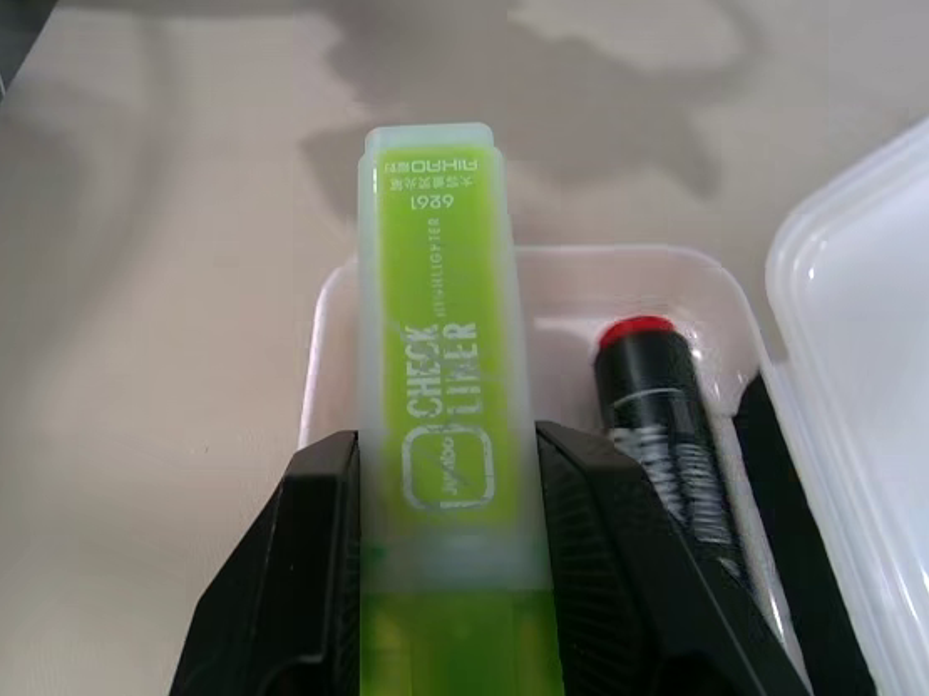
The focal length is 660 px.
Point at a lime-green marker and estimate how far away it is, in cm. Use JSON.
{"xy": [461, 695], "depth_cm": 7.8}
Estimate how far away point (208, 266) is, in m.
0.194
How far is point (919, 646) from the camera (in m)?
0.099
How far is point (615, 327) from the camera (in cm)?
14.7
